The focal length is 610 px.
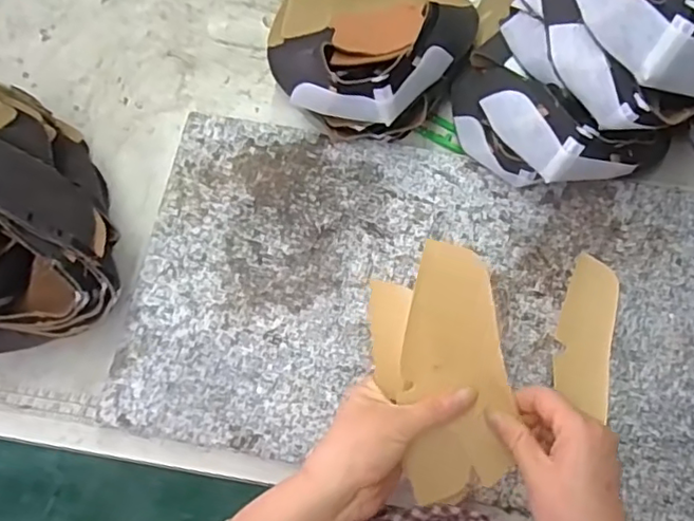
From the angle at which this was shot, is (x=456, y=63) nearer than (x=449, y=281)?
No

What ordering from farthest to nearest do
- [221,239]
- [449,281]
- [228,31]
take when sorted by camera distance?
[228,31] > [221,239] > [449,281]

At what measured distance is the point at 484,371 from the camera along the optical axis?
0.398 metres

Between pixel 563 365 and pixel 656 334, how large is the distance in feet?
0.282

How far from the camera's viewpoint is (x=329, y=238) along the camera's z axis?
1.860 ft

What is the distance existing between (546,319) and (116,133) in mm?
461

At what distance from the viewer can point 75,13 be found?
683 millimetres

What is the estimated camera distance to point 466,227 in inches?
21.61

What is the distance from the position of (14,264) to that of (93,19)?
0.980ft

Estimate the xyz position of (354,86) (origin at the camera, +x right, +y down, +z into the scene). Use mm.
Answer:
(7, -140, 492)

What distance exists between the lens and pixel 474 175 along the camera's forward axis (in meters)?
0.560

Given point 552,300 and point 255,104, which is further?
point 255,104

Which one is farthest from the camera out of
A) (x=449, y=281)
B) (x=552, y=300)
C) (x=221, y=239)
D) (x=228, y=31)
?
(x=228, y=31)

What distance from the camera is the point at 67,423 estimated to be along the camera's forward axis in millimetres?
590

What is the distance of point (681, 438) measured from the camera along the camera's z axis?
18.85 inches

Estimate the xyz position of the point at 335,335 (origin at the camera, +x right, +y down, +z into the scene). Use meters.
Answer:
(-0.009, 0.066, 0.547)

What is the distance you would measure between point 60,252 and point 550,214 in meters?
0.410

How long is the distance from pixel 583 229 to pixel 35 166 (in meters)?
0.462

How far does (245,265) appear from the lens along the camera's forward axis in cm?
57.4

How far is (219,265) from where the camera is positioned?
577 mm

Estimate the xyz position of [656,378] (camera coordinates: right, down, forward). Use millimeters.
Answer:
(263, 101, 493)

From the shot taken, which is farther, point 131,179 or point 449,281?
point 131,179

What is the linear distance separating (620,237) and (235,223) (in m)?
0.354
